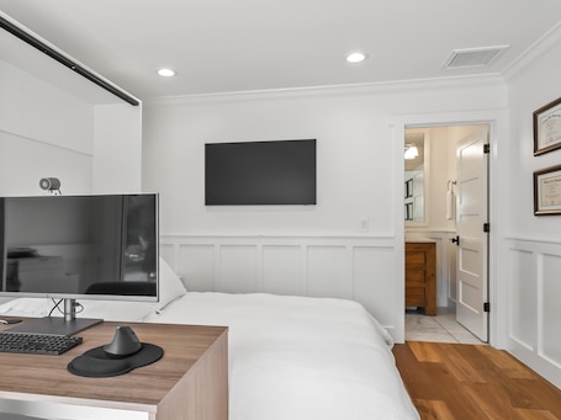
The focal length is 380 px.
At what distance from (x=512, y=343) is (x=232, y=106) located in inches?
131

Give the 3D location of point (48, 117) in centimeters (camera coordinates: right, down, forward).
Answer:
(-164, -65, 263)

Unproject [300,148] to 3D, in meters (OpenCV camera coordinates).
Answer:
(0.18, -0.59, 3.75)

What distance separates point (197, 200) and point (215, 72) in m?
1.27

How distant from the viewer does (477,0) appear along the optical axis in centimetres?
234

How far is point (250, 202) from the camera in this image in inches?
149

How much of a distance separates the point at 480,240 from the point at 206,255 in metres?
2.64

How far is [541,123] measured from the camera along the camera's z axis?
118 inches

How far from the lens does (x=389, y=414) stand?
4.52 feet

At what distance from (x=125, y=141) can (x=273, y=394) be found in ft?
8.04

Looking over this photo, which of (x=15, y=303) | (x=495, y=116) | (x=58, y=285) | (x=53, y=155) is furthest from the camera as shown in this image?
(x=495, y=116)

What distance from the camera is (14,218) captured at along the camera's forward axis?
138 cm

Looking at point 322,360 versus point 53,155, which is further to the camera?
point 53,155

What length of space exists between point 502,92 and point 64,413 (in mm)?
3977

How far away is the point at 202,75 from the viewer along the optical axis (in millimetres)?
3363

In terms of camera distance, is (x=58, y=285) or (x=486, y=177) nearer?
(x=58, y=285)

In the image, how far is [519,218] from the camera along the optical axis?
10.9 ft

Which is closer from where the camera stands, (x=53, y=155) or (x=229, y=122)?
(x=53, y=155)

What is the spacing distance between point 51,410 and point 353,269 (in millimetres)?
3024

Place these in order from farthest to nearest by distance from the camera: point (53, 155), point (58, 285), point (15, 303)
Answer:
point (53, 155) → point (15, 303) → point (58, 285)

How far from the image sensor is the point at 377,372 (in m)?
1.55

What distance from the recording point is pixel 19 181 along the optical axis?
2372mm

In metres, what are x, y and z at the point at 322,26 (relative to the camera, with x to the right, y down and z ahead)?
(0.27, -1.20, 2.58)
